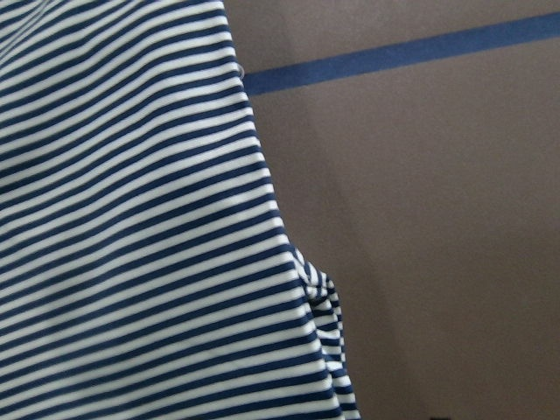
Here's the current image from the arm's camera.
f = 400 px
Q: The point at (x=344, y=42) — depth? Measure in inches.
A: 6.7 inches
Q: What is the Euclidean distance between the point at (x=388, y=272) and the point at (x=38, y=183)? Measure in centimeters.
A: 14.2 centimeters
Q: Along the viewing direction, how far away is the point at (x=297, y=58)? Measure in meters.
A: 0.171 meters
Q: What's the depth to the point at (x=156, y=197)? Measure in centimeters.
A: 14.0 centimeters
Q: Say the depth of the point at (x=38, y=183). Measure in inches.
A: 6.2 inches
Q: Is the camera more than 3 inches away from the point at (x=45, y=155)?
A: yes
